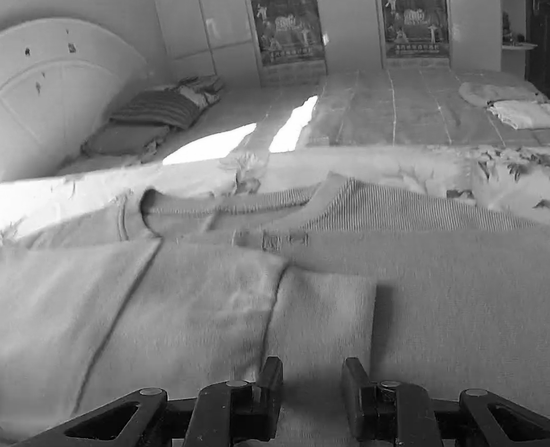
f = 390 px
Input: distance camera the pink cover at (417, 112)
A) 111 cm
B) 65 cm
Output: A
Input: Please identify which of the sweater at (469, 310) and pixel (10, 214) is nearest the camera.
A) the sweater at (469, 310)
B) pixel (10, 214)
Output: A
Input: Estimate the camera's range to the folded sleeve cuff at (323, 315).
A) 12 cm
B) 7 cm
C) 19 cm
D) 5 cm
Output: C
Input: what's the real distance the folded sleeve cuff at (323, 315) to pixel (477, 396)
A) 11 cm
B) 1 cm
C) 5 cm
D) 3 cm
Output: A
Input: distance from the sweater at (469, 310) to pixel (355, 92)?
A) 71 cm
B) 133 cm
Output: B
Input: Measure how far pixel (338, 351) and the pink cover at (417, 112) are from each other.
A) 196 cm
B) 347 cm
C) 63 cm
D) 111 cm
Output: D
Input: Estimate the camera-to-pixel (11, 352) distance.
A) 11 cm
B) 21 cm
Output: B
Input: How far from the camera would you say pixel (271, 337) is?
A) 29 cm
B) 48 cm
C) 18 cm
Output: C
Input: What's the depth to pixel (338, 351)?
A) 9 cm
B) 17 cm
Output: B
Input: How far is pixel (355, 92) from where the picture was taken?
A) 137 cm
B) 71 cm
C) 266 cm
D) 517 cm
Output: A
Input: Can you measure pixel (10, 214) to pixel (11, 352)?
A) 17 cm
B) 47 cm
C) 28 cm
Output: C
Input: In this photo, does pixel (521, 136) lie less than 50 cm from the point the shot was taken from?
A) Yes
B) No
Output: B
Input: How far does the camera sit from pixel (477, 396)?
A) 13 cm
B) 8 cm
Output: B
